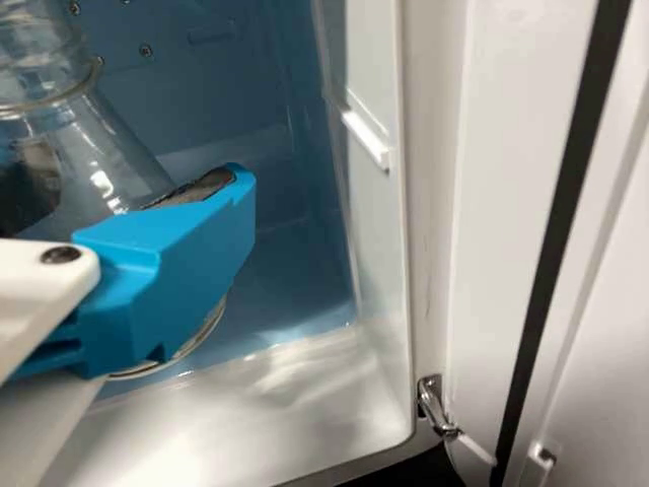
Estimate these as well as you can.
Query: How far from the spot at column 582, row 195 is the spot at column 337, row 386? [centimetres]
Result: 18.7 centimetres
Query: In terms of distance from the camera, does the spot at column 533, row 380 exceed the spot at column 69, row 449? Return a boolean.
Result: False
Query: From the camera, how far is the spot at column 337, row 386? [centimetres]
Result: 25.4 centimetres
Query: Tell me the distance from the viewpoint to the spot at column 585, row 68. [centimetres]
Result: 8.8 centimetres
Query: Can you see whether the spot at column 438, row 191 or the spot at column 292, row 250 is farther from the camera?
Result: The spot at column 292, row 250
